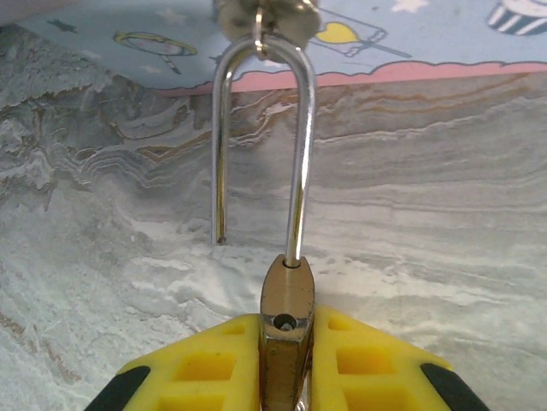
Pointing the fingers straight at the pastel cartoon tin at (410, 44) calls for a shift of 3.0 centimeters right and 7.2 centimeters up.
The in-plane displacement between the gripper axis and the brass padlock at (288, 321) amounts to 0.1 centimeters right and 1.5 centimeters up.
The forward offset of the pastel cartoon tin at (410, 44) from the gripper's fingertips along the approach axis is 1.9 centimeters.
